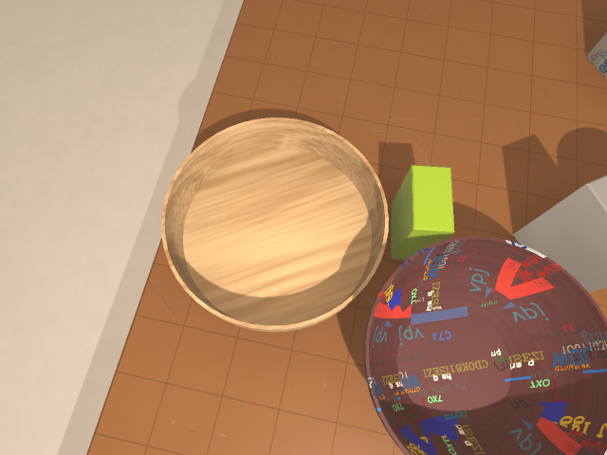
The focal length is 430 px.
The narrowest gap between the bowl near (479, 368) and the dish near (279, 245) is 1 cm.
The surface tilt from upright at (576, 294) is 3°.
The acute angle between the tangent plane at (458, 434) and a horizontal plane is 46°.
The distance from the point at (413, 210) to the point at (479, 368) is 11 cm.
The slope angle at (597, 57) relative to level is 90°.
